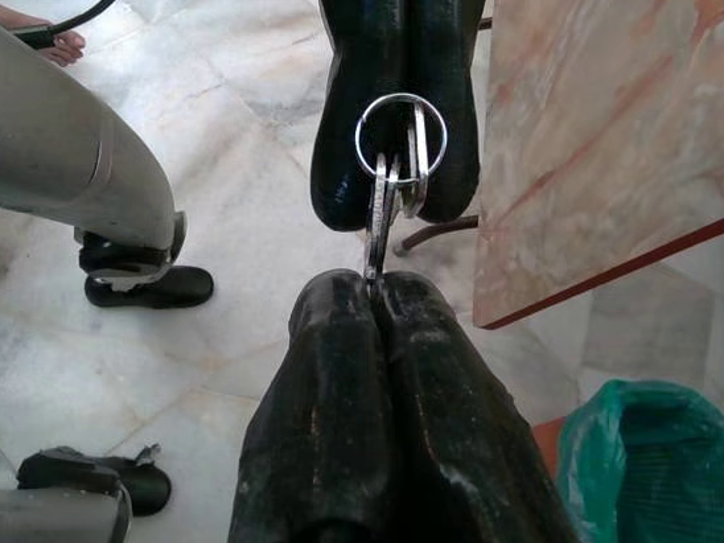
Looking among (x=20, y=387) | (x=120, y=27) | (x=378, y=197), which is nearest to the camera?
(x=378, y=197)

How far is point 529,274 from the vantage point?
24.03 inches

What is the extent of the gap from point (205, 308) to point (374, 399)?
2.667 feet

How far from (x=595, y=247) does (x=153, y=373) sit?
62.2 cm

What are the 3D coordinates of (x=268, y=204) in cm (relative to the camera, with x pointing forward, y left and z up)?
(92.3, 16.3, 11.8)

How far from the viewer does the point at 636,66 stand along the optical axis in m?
0.507

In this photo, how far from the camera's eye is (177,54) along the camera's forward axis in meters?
0.997

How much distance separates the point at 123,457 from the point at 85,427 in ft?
0.227

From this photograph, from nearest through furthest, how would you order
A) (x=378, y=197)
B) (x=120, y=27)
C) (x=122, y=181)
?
(x=378, y=197) < (x=122, y=181) < (x=120, y=27)

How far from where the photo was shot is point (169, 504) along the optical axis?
734 millimetres

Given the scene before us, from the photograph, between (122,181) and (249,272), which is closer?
(122,181)

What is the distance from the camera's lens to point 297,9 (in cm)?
109.8

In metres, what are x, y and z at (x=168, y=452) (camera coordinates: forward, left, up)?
(0.754, 0.275, -0.257)

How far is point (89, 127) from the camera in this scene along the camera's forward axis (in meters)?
0.305

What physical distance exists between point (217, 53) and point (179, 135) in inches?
8.03

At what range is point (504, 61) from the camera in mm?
824

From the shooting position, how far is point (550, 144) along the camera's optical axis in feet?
2.078

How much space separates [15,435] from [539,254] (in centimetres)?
72.1

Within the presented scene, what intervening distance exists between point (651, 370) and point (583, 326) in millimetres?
148

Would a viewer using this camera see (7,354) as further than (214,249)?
No

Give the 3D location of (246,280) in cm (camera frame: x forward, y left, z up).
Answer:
(86.6, 18.9, -1.5)

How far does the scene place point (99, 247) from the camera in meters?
0.460

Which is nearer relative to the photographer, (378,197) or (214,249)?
(378,197)
